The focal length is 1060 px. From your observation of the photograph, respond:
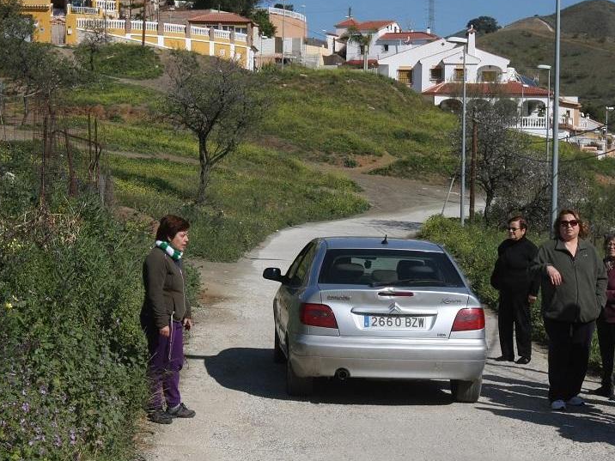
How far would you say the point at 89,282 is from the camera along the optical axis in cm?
1035

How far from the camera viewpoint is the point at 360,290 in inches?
368

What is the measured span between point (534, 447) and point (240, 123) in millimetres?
24689

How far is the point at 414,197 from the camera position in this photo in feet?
158

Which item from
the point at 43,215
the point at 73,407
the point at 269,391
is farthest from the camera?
the point at 43,215

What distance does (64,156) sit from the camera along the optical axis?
20613 millimetres

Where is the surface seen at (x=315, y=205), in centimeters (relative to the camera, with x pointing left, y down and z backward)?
(-30, -91, -3857)

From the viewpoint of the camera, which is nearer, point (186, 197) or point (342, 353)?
point (342, 353)

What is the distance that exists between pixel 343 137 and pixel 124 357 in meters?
52.6

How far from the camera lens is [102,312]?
389 inches

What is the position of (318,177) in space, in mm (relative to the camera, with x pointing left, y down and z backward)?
(-479, -2366, -46927)

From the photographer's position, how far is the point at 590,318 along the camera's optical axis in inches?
370

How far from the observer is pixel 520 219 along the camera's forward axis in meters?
12.3

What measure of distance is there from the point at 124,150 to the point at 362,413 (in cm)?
3463

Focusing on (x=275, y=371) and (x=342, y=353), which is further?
(x=275, y=371)

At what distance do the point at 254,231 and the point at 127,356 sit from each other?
1963 cm

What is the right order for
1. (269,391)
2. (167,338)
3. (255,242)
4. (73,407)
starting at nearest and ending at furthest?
(73,407) < (167,338) < (269,391) < (255,242)

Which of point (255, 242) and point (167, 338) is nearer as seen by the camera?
point (167, 338)

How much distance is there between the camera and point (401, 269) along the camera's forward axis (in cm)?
993

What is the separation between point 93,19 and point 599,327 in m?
71.4

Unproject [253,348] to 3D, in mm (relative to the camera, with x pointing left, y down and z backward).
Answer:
(633, 1391, -12530)

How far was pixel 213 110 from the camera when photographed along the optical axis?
3176 centimetres

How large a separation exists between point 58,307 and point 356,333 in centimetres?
262
